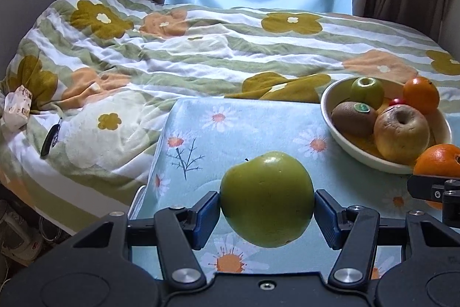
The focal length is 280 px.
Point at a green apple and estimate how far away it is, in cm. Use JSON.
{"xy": [266, 194], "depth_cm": 12.8}
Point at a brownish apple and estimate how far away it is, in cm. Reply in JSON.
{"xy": [401, 130], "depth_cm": 28.5}
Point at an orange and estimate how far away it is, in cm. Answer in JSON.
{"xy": [419, 92], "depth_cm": 34.4}
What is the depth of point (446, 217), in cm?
12.6
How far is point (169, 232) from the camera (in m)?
0.084
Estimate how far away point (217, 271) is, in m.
0.229
